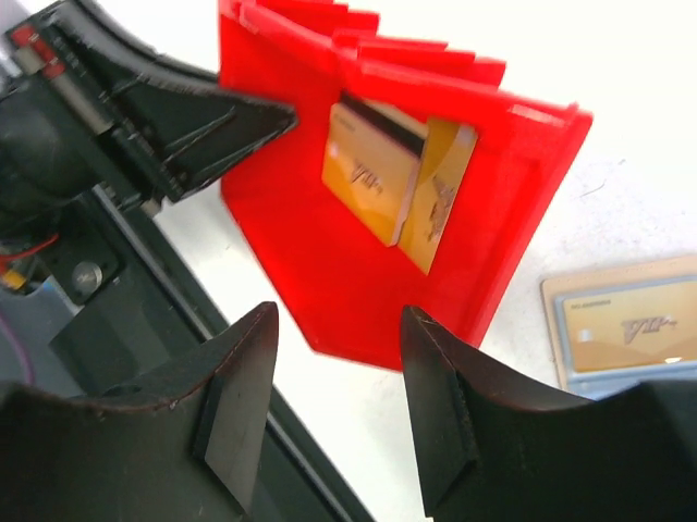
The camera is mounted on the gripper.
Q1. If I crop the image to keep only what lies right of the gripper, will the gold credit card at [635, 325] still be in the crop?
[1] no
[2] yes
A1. 2

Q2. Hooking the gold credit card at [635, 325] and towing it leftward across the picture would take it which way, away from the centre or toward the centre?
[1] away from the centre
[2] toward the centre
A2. 2

